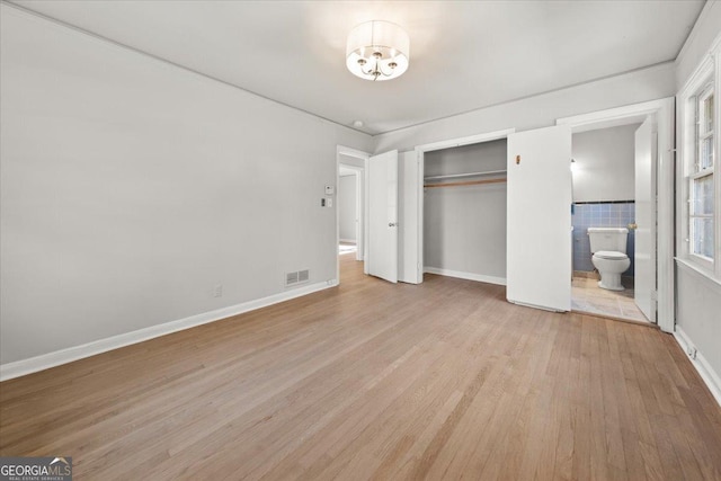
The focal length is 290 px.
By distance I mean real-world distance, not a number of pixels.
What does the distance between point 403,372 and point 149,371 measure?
1.89 meters

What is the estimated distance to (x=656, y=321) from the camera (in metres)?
2.88

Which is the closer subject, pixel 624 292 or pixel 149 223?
pixel 149 223

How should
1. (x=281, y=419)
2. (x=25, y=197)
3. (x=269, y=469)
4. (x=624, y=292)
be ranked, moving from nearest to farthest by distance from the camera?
1. (x=269, y=469)
2. (x=281, y=419)
3. (x=25, y=197)
4. (x=624, y=292)

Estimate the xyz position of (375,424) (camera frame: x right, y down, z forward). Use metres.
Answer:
(0.08, 1.00, 1.59)

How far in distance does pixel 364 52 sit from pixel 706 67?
2417 millimetres

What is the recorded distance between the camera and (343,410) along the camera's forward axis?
67.0 inches

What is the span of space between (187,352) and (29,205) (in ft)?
5.17

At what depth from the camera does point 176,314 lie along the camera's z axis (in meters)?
2.90

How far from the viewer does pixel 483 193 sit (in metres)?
4.86

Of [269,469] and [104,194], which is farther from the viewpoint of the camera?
[104,194]

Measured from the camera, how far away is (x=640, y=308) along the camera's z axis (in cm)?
328

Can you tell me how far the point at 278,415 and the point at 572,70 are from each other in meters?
4.00

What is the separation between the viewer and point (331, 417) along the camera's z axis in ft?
5.40

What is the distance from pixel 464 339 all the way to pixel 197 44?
3523mm

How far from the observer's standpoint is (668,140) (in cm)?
271

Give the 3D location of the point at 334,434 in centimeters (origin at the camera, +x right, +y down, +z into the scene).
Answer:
(-14, 101, 152)

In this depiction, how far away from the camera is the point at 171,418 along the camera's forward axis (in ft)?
5.43

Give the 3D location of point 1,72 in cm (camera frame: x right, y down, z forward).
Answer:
(-250, -117, 203)

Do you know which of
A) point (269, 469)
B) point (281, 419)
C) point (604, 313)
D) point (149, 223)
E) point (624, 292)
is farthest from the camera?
point (624, 292)

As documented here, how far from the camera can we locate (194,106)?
2971 millimetres

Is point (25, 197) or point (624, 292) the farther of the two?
point (624, 292)

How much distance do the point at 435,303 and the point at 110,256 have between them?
3390mm
